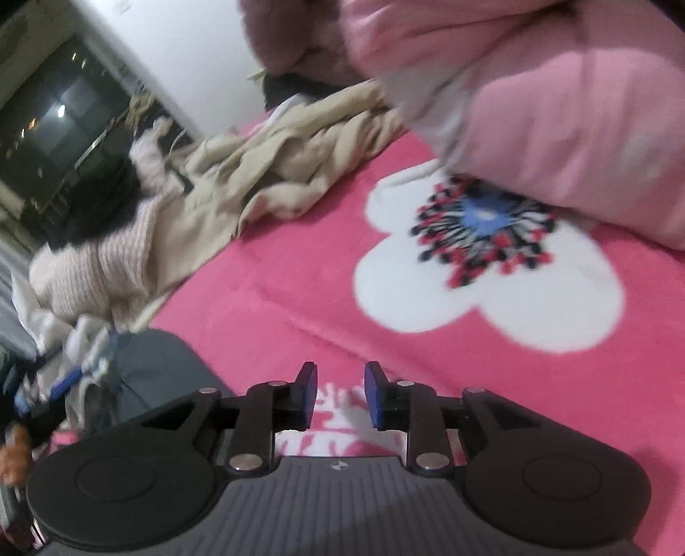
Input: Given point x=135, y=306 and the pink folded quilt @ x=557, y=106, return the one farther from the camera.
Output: Point x=135, y=306
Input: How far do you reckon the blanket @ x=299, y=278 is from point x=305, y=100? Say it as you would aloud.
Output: Forty-nine centimetres
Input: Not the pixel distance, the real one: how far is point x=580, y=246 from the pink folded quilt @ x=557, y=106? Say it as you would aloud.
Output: Ten centimetres
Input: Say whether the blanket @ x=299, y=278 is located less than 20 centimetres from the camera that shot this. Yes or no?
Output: No
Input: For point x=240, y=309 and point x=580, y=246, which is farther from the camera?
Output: Point x=240, y=309
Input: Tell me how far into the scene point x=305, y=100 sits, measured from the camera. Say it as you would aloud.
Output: Fifty-eight centimetres
